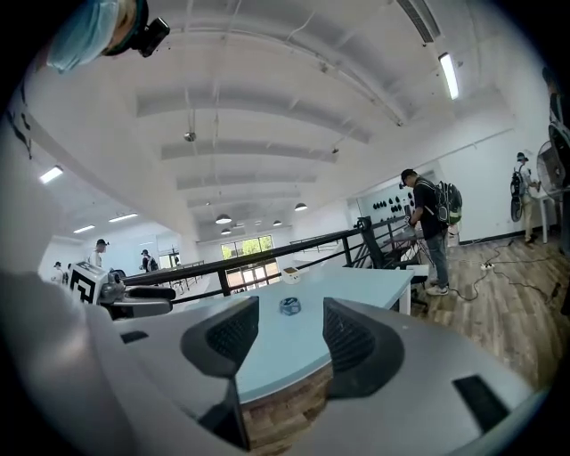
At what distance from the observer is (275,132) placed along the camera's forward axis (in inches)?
120.82

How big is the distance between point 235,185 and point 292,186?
8.062 feet

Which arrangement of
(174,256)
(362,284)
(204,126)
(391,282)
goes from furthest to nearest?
(174,256), (204,126), (362,284), (391,282)

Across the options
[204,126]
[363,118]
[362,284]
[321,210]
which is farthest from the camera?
[321,210]

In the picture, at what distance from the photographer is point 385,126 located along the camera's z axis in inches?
114.88

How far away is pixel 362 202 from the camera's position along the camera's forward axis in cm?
503.8

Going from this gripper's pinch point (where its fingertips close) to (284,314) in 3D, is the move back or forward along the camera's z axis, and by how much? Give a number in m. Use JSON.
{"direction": "forward", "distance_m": 0.418}

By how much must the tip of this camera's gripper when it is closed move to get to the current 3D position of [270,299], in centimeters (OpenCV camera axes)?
(-8.6, 35.3, 62.1)

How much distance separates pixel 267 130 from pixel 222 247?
517.1 centimetres

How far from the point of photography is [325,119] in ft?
9.10

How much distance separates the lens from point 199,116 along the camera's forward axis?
190.8 cm

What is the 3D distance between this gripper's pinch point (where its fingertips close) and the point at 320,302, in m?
0.57

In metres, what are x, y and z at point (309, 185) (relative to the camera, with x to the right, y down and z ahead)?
(1.123, -2.142, 6.348)

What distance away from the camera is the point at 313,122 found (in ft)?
8.77

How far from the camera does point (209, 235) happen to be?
5767 mm

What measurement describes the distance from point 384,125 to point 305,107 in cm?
253.5

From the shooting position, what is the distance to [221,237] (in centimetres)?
602.1

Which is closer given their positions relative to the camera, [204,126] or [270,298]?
[270,298]

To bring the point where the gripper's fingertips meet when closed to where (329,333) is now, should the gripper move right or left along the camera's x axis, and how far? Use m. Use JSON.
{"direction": "right", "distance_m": 0.041}

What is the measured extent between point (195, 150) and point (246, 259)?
3.29 metres

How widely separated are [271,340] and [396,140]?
16.513ft

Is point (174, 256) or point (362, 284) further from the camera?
point (174, 256)

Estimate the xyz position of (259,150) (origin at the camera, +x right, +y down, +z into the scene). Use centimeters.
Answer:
(-77.0, -226.3, 352.2)

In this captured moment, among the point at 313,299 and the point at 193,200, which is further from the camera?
the point at 193,200

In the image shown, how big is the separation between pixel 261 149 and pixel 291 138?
920mm

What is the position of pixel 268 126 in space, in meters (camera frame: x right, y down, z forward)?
(-0.440, -2.526, 2.836)

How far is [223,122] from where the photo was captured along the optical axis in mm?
2363
